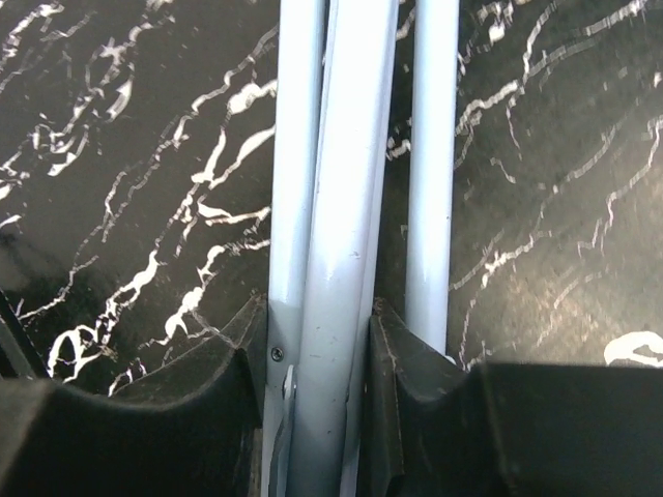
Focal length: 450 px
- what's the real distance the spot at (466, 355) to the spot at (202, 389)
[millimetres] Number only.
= 130
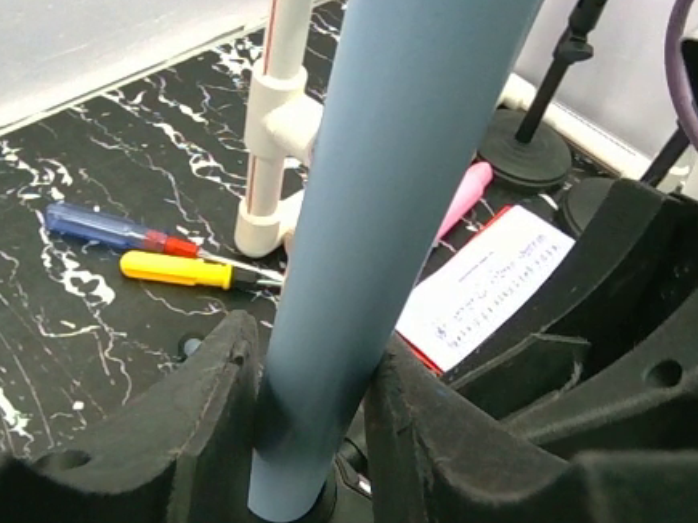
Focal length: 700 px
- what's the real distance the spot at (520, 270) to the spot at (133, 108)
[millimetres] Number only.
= 382
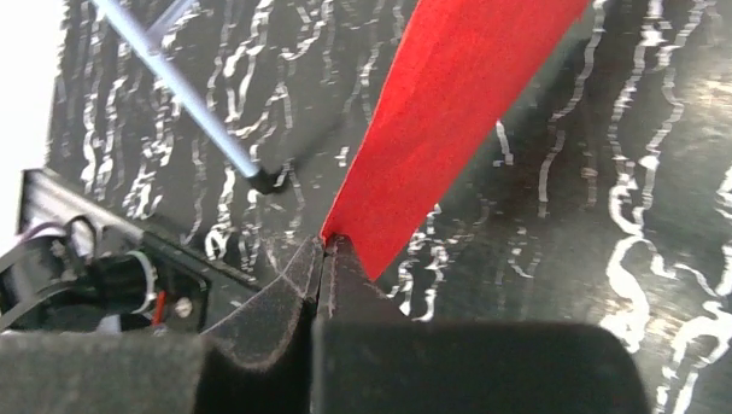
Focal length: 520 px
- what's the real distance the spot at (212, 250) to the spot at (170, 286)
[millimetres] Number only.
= 74
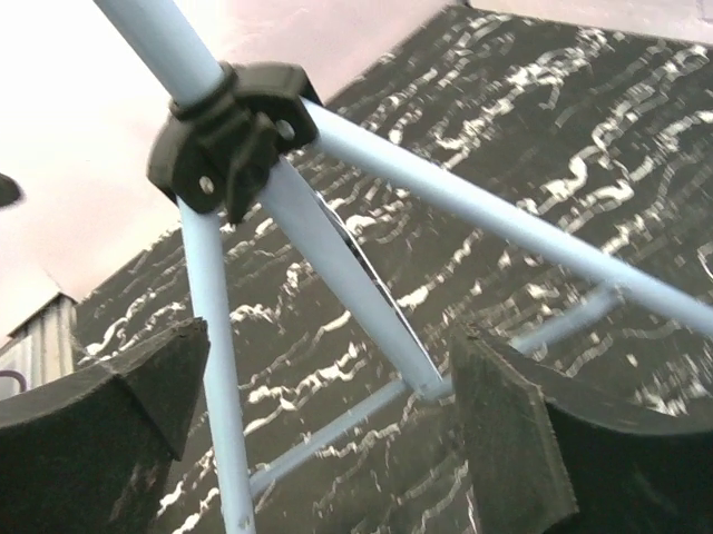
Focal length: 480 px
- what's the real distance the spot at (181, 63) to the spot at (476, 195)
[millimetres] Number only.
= 111
